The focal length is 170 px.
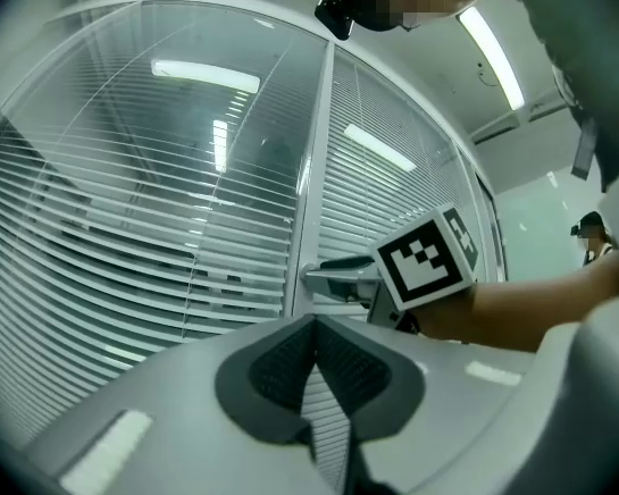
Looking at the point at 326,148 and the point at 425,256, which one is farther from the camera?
the point at 326,148

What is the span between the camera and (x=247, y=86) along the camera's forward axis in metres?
0.33

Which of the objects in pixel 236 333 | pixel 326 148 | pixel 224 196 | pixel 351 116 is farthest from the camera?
pixel 351 116

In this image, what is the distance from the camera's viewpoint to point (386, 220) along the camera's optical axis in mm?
418

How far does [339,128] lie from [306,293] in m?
0.44

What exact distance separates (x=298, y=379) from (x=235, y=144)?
1.240 feet

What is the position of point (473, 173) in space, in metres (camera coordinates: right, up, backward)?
(1.315, 0.575, -0.965)

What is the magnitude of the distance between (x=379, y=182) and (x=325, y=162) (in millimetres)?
189

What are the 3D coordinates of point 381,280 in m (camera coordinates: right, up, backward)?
(0.071, -0.034, -0.162)

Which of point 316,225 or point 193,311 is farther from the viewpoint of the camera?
point 316,225

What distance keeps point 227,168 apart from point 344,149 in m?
0.30

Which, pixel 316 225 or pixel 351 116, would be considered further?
pixel 351 116

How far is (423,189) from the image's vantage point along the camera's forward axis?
1.773ft

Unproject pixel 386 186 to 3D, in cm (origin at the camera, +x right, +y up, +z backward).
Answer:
(22.3, 17.4, -44.7)

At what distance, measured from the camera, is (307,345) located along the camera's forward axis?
9.8cm

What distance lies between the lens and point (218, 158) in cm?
27.7

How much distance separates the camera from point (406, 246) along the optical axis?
0.419ft

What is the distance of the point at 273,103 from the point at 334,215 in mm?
333

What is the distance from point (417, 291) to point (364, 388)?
93 mm

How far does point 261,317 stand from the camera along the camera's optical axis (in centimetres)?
26.4

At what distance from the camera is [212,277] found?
24.6 cm

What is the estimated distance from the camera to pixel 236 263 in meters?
0.27

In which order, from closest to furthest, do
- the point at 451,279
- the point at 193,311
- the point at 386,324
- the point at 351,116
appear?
the point at 451,279 < the point at 386,324 < the point at 193,311 < the point at 351,116
